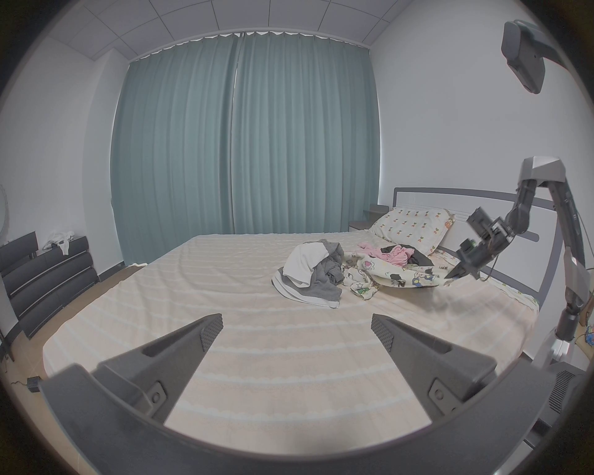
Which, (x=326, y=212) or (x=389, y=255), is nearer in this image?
(x=389, y=255)

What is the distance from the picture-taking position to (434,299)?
45.1 centimetres

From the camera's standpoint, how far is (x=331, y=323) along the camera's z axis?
16.24 inches

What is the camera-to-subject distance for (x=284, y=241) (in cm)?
118.8

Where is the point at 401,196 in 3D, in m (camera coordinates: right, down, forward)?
(1.026, -0.399, 1.374)

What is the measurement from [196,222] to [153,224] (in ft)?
1.970

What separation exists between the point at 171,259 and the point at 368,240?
1.382 m

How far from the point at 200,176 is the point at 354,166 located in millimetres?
1685

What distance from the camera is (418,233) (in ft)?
3.077

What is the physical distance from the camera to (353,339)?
0.353m

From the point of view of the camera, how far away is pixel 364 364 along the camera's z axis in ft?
0.915

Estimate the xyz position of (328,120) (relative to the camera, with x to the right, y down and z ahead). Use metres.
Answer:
(0.338, -1.260, 1.471)

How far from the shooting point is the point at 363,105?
4.846ft

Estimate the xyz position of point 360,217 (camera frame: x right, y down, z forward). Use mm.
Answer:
(798, -246, 1914)

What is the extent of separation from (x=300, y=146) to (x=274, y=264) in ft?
4.228

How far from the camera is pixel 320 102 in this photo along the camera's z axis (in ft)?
4.578

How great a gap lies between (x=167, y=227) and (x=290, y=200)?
1.425 metres

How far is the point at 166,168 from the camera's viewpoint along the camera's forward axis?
1.345m

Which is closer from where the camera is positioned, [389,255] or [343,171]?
[389,255]

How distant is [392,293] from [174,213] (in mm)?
1994
